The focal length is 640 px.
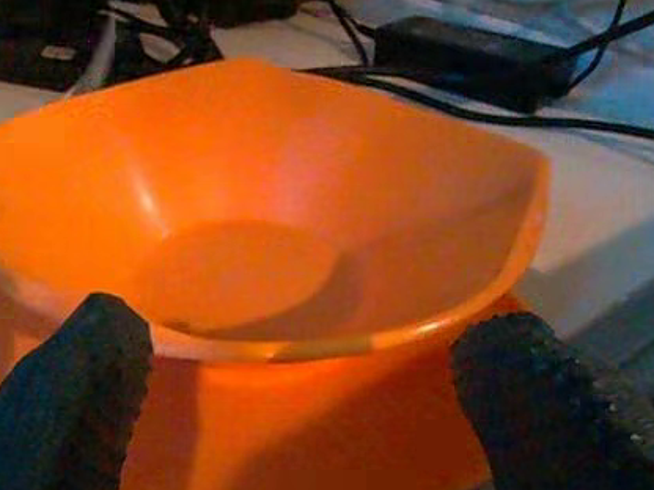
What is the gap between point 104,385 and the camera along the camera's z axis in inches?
3.01

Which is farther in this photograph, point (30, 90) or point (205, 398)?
point (30, 90)

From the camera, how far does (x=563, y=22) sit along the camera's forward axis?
1.462ft

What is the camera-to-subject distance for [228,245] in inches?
10.21

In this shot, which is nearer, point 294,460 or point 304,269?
point 294,460

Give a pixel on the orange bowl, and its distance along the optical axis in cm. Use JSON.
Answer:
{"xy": [233, 223], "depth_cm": 27.1}

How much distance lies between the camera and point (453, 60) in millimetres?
458

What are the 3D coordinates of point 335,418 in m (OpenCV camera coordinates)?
(0.002, 0.053, 0.190)

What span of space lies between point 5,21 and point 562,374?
0.452m

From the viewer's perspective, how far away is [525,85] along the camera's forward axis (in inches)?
17.02

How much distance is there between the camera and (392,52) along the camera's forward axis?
0.484 m

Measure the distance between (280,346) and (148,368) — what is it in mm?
40

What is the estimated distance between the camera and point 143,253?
0.248 meters

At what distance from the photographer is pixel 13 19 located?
0.401m

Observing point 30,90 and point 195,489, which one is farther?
point 30,90

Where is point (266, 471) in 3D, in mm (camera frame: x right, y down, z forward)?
(-17, 63, 171)

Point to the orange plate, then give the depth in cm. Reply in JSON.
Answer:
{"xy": [233, 467], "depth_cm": 17.1}

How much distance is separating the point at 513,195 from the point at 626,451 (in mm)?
156

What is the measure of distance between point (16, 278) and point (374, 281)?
131 millimetres
